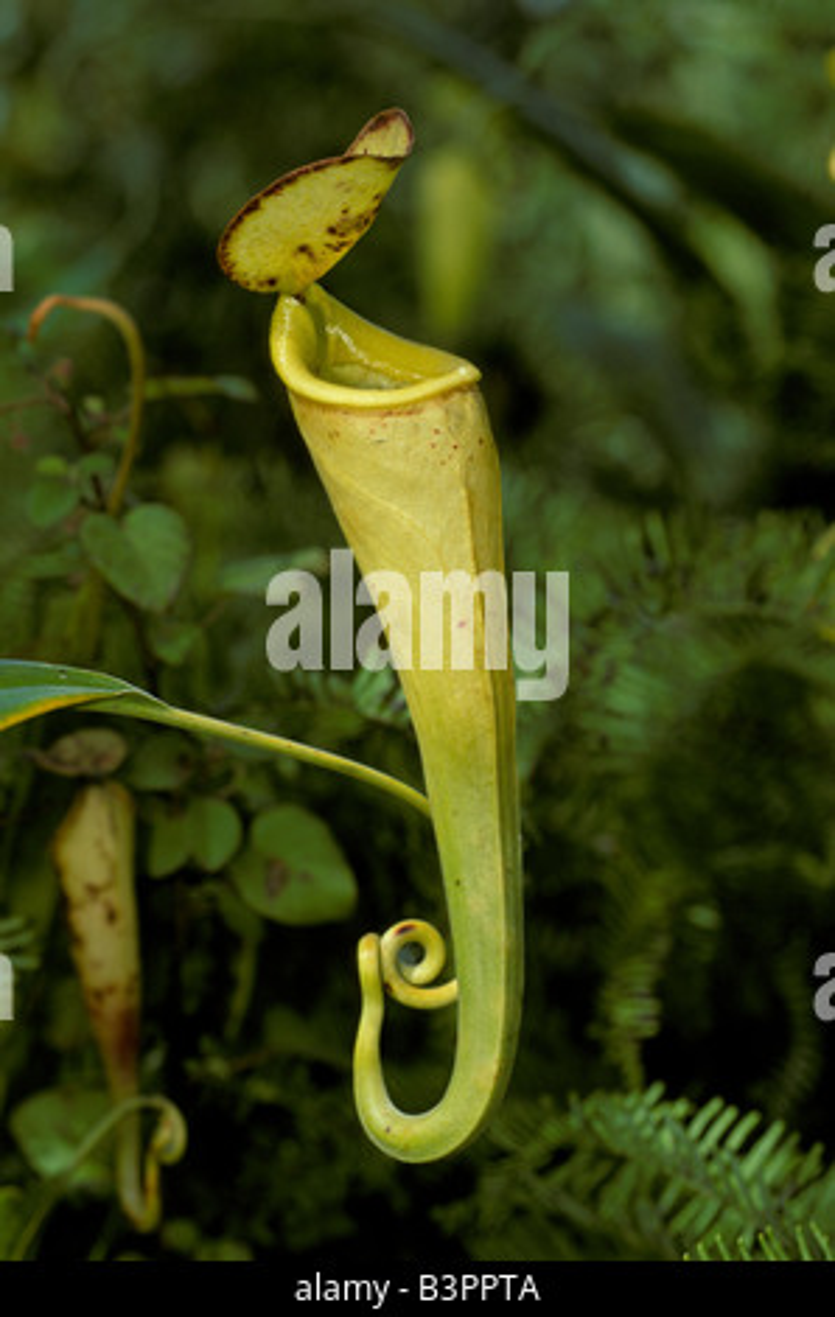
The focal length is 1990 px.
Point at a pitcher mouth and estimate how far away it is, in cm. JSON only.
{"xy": [357, 357], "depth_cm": 42.7}
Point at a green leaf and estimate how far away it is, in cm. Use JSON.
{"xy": [295, 870], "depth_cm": 48.4}
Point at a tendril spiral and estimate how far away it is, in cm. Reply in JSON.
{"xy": [416, 970], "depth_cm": 41.1}
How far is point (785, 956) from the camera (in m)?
0.602
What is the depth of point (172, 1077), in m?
0.514
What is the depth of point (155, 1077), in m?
0.509
